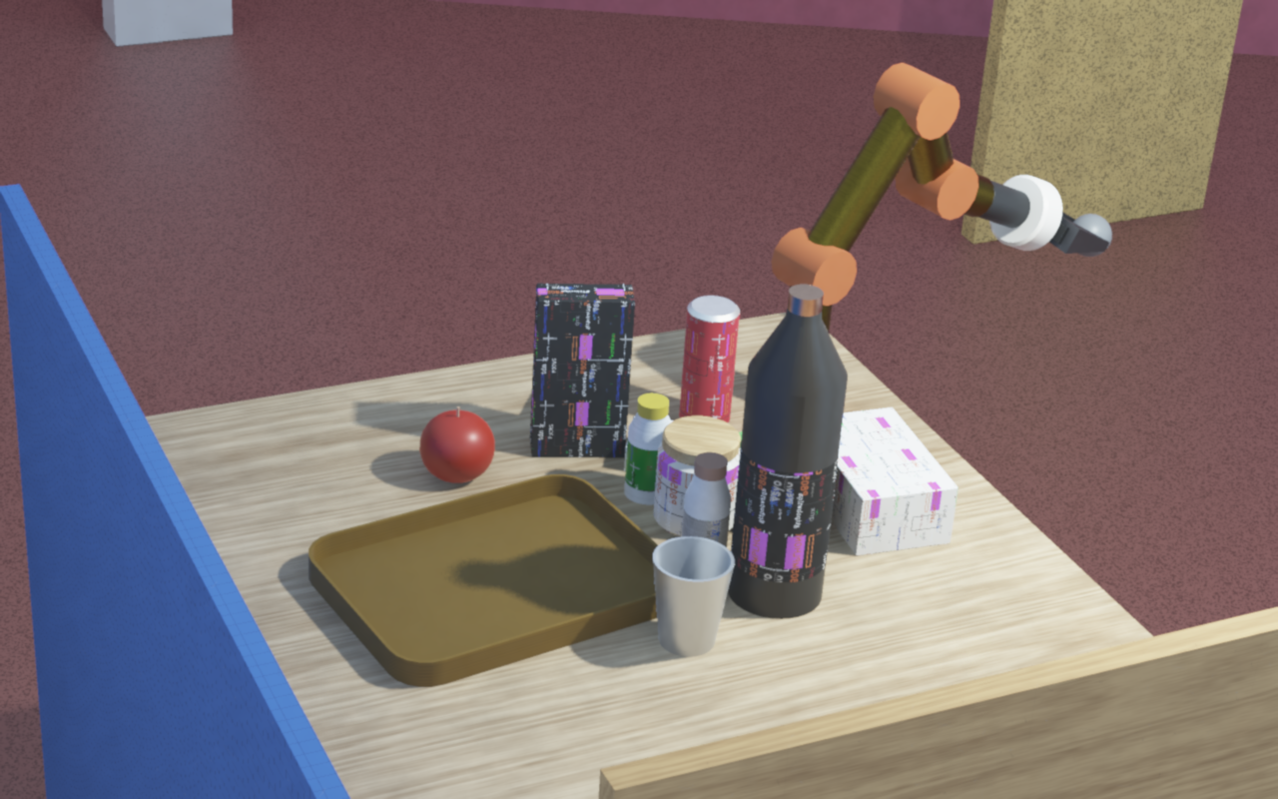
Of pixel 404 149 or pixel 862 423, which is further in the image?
pixel 404 149

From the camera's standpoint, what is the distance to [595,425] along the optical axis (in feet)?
7.826

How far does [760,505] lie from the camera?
83.66 inches

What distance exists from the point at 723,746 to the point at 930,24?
14.823 feet

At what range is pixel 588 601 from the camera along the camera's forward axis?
2.176m

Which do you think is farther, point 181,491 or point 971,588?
point 971,588

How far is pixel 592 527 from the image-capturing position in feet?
7.497

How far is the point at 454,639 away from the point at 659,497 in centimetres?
27.4

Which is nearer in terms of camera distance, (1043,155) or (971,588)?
(971,588)

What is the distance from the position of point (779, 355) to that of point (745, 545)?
7.62 inches

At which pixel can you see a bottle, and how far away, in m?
(788, 464), 2.096 m

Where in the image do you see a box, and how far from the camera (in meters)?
(581, 370), 2.352 meters

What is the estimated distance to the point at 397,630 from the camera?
211.9cm

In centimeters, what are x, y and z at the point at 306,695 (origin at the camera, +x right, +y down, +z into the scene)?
(-28.3, 25.2, 203.4)

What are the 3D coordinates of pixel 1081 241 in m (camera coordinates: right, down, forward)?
(0.485, -0.173, 2.621)

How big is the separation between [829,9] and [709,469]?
3.685 metres

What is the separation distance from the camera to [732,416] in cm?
249.3

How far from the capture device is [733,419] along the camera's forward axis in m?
2.488

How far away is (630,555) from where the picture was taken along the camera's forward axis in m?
2.247
